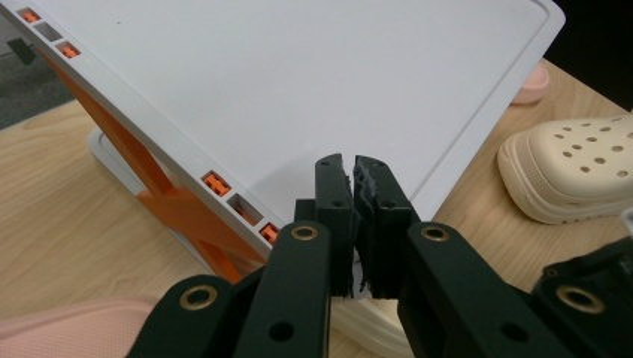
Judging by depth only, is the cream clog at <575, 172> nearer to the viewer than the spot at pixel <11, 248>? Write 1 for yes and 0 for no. 0
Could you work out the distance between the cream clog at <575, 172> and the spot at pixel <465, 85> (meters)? roughly 0.214 meters
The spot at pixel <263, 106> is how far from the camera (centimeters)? roughly 11.5 centimeters
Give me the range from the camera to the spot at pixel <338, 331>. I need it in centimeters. roughly 24.8 centimeters
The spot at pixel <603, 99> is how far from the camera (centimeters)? roughly 46.0 centimeters
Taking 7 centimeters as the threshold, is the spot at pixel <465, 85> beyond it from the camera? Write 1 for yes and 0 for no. 1
